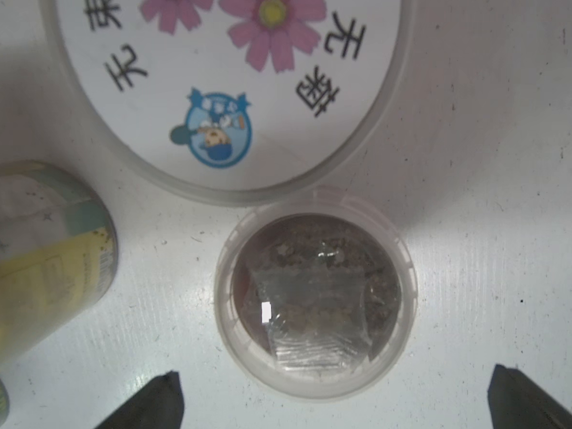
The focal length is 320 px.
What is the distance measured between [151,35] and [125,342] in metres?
0.174

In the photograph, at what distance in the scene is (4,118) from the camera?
0.564 feet

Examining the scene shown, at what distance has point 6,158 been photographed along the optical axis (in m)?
0.177

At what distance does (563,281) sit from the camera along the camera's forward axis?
6.11 inches

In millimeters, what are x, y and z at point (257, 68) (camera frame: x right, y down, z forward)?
(-6, -30, 71)

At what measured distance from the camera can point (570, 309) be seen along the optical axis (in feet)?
0.518

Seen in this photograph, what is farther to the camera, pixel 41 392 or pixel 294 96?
pixel 41 392

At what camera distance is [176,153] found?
7.8cm

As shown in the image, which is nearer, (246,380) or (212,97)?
(212,97)

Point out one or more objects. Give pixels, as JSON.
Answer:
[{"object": "small clear-lidded seed container", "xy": [315, 298]}]

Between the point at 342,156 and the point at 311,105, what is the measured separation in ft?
0.043

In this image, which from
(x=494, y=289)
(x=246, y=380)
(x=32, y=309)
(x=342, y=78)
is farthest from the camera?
(x=246, y=380)

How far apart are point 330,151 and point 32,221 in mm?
131

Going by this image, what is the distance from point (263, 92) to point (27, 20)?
0.156 m

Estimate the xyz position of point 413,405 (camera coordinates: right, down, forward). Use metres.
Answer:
(0.074, 0.102, 0.183)

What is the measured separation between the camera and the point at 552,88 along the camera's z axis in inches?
5.34

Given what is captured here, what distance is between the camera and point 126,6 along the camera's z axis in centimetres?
7.1

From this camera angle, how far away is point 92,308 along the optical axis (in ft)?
0.633
